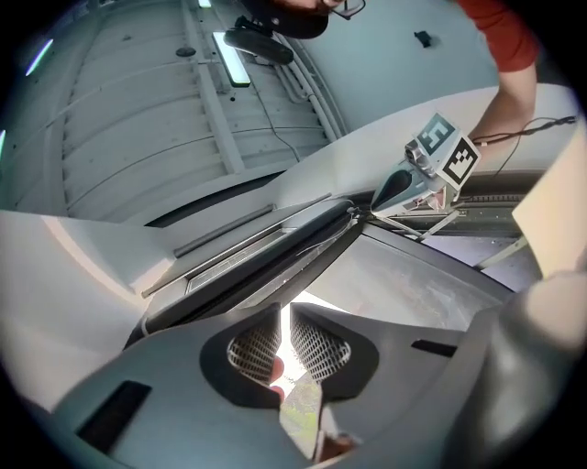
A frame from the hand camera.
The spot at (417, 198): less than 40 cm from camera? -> Yes
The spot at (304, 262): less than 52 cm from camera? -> Yes
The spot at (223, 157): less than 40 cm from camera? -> No
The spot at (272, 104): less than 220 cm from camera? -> Yes
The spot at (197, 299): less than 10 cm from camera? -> No
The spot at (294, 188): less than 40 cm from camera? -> No
